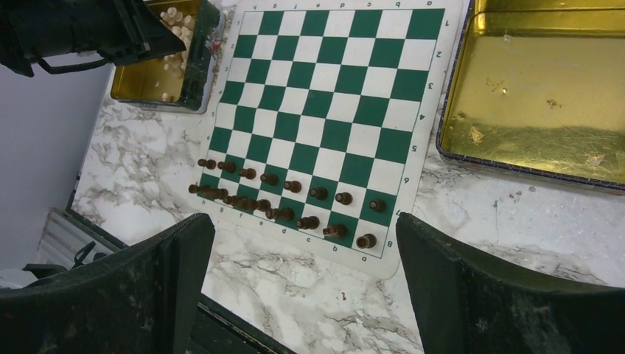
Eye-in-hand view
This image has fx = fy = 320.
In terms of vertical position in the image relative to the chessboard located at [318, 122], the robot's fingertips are further down.
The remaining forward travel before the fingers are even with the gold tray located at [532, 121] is 16.3cm.
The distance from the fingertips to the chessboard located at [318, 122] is 28.5cm.
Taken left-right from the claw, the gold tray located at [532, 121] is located 22.1cm right.
